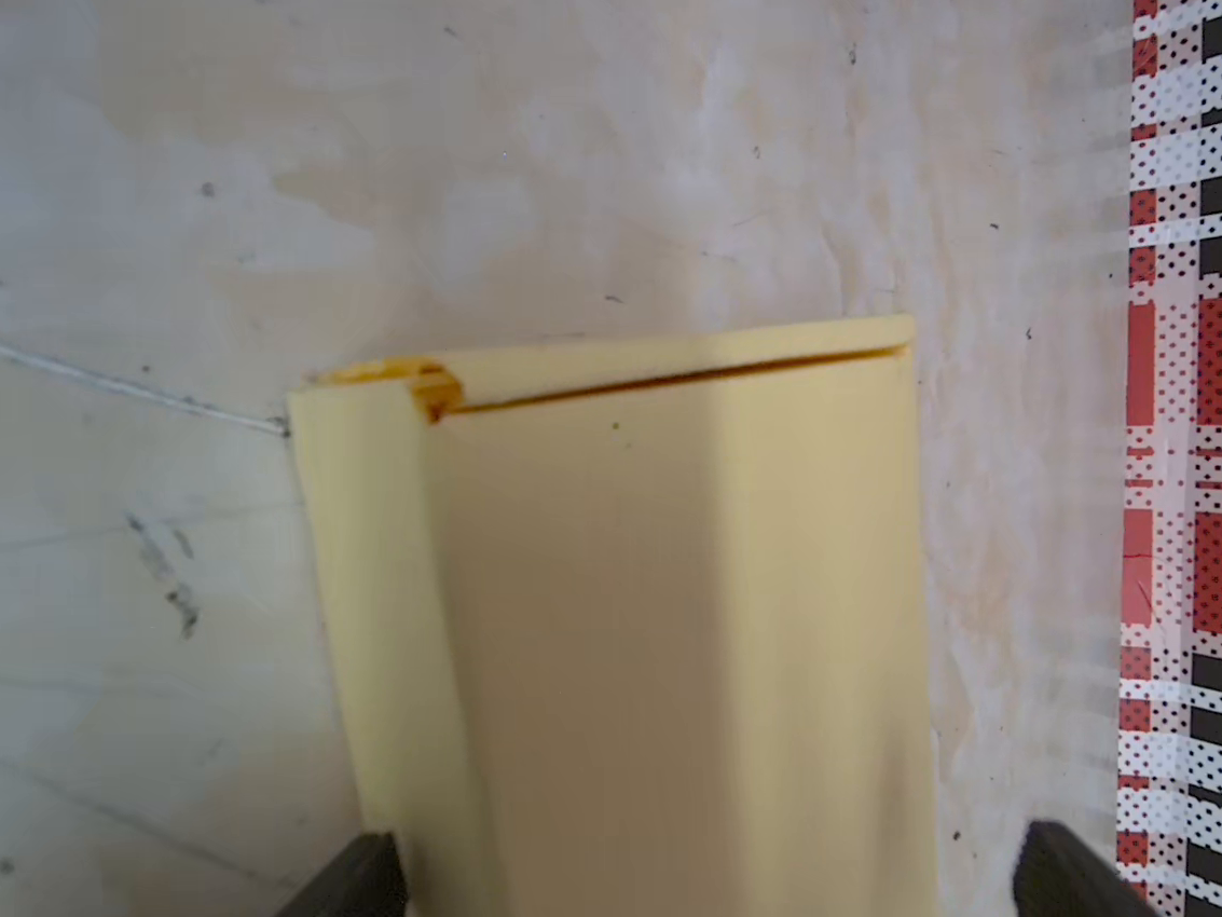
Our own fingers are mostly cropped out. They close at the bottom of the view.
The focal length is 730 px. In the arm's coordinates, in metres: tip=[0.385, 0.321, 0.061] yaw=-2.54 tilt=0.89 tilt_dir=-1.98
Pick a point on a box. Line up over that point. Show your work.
Box: pixel (662, 674)
Spot straight below the gripper: (493, 765)
Offset right in the picture ≈ 0.001 m
Offset up in the picture ≈ 0.023 m
Picture right, in the arm's axes = (cos(yaw), sin(yaw)) = (cos(-2.54), sin(-2.54)) = (-0.824, -0.566)
Picture up, in the arm's axes = (-sin(yaw), cos(yaw)) = (0.566, -0.824)
Move = offset right · picture right + offset up · picture up = 0.001 · (-0.824, -0.566) + 0.023 · (0.566, -0.824) = (0.012, -0.020) m
New position = tip + move = (0.385, 0.321) + (0.012, -0.020) = (0.397, 0.301) m
Length of the move = √(0.012² + (-0.020)²) = 0.023 m
Lined up before the move (within 0.02 m)? 0.023 ≥ 0.02, so no
